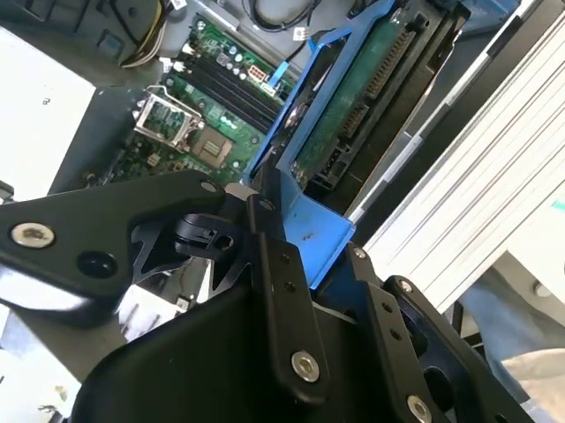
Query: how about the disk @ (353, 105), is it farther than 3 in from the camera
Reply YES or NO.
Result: YES
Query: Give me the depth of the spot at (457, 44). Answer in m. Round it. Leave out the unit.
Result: 0.36
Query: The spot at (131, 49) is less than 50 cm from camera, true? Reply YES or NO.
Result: YES
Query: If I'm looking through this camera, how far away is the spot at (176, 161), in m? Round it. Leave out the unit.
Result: 0.44
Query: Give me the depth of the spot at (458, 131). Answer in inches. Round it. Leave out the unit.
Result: 11
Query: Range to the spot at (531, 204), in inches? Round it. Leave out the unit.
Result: 19
